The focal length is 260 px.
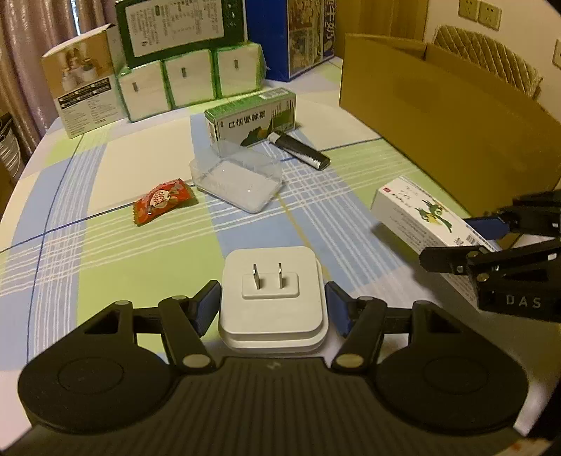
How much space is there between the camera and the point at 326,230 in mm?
236

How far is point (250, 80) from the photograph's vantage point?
42.6 centimetres

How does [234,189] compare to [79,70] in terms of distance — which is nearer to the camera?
[234,189]

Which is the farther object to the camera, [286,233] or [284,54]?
[284,54]

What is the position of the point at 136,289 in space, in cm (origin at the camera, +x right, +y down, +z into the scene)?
(-11.7, 5.7, 19.7)

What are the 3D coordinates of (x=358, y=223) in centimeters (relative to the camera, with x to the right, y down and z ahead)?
(8.0, 0.1, 24.1)

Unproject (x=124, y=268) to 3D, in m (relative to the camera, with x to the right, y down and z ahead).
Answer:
(-0.136, 0.042, 0.211)

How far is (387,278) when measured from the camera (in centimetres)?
20.0

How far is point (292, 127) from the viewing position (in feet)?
1.13

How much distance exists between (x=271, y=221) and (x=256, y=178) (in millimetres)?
64

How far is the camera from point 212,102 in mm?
424

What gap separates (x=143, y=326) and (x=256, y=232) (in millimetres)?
157

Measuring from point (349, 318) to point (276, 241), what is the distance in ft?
0.44

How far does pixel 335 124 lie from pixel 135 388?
15.28 inches

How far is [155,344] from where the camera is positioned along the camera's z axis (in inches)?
6.44

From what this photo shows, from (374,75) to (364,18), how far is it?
556 mm

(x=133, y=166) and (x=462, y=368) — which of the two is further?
(x=133, y=166)

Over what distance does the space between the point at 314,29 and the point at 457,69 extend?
0.32 metres

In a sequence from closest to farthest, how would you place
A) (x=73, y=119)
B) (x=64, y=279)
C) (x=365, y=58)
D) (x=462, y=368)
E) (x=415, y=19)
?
(x=462, y=368) < (x=64, y=279) < (x=365, y=58) < (x=73, y=119) < (x=415, y=19)

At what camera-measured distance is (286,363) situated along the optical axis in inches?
2.38

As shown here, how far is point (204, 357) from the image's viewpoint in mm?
62

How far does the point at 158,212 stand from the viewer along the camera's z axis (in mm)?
251

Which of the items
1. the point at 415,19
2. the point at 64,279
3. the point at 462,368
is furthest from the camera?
the point at 415,19
